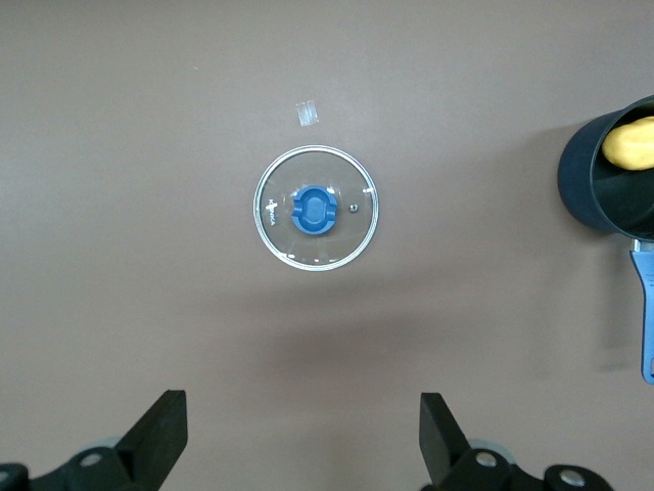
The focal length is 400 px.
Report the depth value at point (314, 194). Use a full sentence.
The distance between the lens and point (314, 194) is 19.6 inches.
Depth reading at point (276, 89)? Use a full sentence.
Relative to the camera, point (276, 89) sits at a depth of 20.8 inches.
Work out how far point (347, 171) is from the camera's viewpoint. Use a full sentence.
From where the picture was taken, point (347, 171) is about 21.2 inches away.
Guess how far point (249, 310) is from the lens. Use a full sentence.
In camera coordinates, point (249, 310) has a depth of 22.4 inches.
